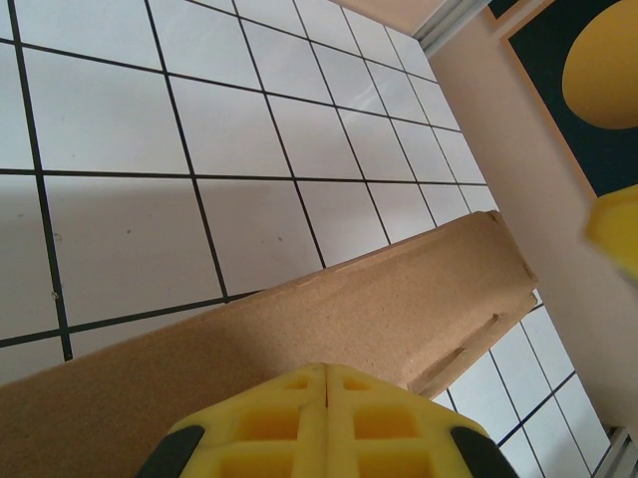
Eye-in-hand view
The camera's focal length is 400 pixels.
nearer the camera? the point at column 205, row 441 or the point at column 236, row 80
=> The point at column 205, row 441.
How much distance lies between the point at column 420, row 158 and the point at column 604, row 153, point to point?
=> Approximately 0.283 metres.
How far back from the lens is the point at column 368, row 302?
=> Approximately 0.130 metres.
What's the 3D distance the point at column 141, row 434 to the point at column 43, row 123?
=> Approximately 0.251 metres.
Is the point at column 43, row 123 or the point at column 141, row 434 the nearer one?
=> The point at column 141, row 434.
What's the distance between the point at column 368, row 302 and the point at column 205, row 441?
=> Approximately 0.078 metres.
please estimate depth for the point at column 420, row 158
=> Approximately 0.533 metres.
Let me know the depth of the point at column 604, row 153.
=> Approximately 0.570 metres.
